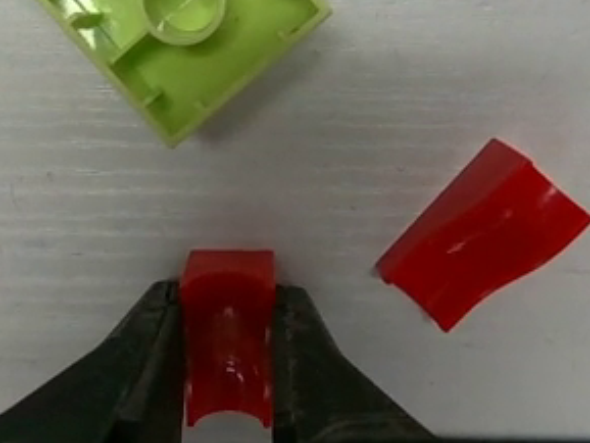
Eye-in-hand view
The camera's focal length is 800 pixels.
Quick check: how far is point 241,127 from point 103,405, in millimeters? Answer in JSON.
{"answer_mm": 67}
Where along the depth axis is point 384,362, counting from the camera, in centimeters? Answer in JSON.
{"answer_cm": 15.6}
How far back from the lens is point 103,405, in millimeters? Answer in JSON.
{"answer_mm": 88}
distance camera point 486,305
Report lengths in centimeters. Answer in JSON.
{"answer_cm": 15.3}
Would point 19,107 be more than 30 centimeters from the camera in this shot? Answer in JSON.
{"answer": false}
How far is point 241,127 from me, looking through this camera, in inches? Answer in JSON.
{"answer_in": 5.6}
